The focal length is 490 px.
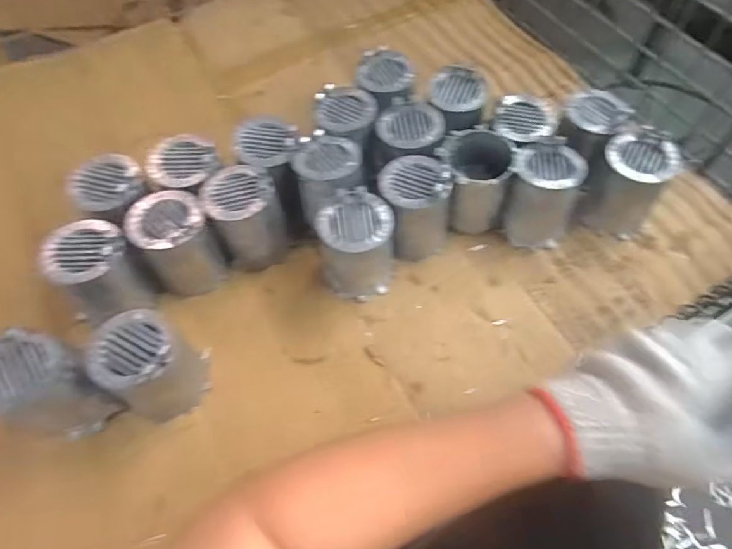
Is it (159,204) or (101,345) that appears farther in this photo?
(159,204)

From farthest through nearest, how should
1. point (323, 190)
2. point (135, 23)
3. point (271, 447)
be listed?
point (135, 23), point (323, 190), point (271, 447)

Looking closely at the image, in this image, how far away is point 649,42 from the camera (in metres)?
0.678

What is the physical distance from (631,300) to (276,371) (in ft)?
1.534

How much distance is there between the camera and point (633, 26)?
690 millimetres

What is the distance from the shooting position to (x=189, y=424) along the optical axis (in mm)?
582

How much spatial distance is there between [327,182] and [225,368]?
0.265 meters

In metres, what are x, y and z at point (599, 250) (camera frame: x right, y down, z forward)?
(0.326, -0.033, 0.660)

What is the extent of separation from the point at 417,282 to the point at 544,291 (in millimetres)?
169

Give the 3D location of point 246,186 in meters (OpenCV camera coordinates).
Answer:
(-0.145, -0.107, 0.605)

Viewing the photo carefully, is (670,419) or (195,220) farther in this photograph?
(195,220)

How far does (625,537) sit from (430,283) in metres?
0.356

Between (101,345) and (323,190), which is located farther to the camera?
(323,190)

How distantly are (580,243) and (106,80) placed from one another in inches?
31.49

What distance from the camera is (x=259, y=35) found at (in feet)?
2.916

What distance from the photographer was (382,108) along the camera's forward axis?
658 mm

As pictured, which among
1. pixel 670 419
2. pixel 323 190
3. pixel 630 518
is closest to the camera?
pixel 670 419

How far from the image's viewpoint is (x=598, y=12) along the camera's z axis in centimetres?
73.0

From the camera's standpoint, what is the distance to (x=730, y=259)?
2.079ft

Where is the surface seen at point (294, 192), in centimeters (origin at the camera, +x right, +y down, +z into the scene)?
(-9.3, -10.7, 64.4)

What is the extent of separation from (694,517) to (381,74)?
2.965 feet

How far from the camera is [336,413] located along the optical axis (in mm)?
578

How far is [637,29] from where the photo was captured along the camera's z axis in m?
0.687
